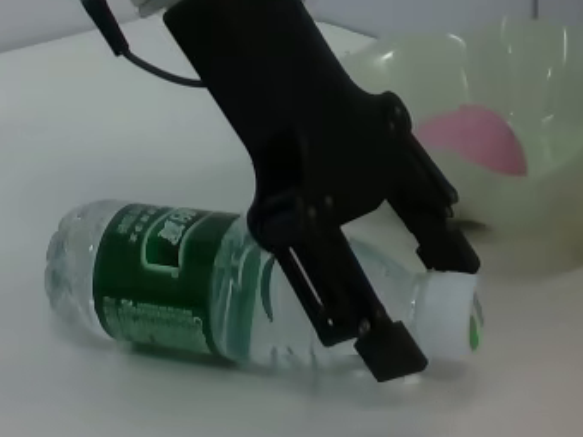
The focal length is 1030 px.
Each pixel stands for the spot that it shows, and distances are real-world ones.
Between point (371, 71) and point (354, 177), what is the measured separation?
0.273 m

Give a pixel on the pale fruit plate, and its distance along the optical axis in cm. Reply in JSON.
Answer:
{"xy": [556, 79], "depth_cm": 61.4}

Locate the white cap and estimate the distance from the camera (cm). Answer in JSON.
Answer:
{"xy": [451, 309], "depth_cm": 38.5}

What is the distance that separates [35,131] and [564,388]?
1.425 feet

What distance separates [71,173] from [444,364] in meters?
0.302

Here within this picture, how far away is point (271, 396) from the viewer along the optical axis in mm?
409

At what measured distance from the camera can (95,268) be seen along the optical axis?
419 millimetres

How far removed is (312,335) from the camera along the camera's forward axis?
0.397 m

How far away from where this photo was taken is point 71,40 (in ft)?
2.987

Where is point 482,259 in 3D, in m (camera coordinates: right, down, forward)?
(0.089, 0.019, 0.491)

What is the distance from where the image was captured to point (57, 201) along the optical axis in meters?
0.596

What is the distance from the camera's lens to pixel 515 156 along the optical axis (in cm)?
51.1

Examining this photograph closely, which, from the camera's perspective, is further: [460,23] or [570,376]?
[460,23]

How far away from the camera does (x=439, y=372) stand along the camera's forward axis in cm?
41.4

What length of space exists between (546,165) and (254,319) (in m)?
0.243

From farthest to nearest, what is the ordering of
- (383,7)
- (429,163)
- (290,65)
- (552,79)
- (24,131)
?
(383,7) > (24,131) > (552,79) > (429,163) > (290,65)

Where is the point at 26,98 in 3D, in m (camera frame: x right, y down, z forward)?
(-0.200, -0.091, 0.772)

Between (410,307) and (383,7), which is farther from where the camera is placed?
(383,7)

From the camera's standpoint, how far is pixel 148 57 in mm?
838
